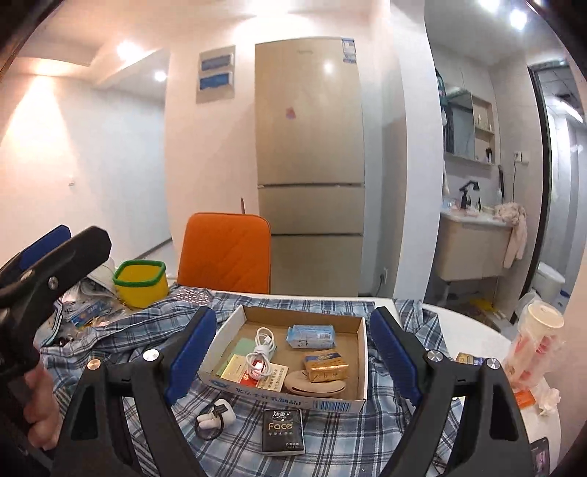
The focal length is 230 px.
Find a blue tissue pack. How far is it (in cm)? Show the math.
Location: (312, 336)
Endpoints: (286, 337), (335, 337)
Apparent span = 335 - 286 = 49 px
Real span ≈ 8.3 cm
Distance = focal length * real span / apparent span = 230 * 8.3 / 49 = 39.0 cm
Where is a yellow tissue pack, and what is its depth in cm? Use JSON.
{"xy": [327, 365], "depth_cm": 26.4}
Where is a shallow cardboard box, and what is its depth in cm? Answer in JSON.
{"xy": [294, 398], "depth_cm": 23.8}
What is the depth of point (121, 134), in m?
2.018
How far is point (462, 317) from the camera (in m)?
0.394
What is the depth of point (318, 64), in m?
0.822
